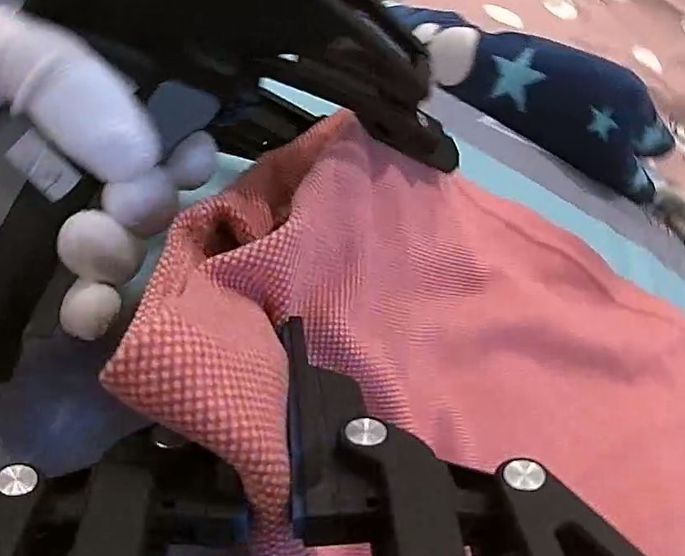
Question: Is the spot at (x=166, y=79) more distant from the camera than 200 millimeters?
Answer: no

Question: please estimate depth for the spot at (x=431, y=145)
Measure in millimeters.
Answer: about 201 millimeters

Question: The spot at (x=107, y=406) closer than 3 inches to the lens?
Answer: no

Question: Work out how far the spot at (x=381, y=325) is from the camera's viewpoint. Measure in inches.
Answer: about 6.8 inches

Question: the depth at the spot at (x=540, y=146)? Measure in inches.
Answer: about 16.5 inches

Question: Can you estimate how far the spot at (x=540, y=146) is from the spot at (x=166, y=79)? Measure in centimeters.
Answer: about 37.4 centimeters

